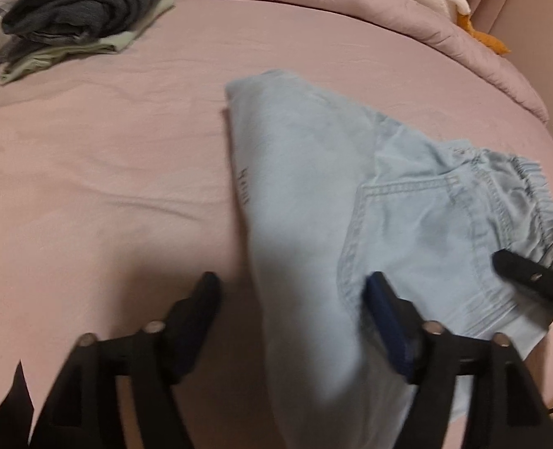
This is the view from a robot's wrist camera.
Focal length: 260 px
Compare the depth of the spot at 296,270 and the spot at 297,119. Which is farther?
the spot at 297,119
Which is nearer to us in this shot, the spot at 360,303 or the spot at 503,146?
the spot at 360,303
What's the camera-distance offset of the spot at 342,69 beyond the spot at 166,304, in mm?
121mm
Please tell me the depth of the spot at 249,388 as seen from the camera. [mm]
94mm
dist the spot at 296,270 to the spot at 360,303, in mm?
33mm
